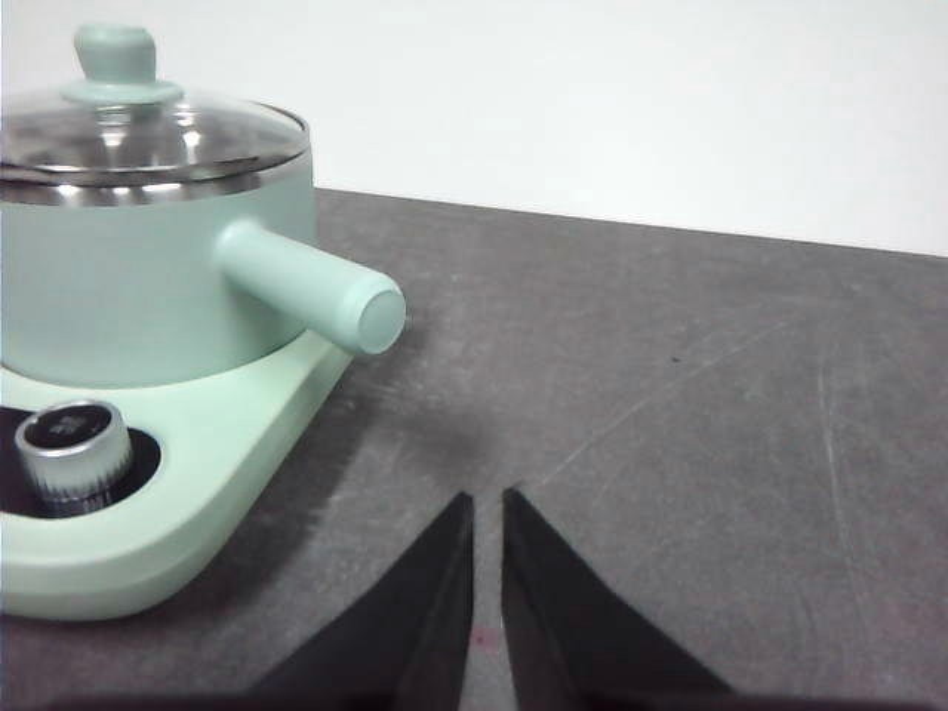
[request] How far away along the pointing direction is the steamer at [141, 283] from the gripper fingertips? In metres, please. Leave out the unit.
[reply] 0.154
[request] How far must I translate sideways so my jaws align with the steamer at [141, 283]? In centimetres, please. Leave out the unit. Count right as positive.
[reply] -13.7
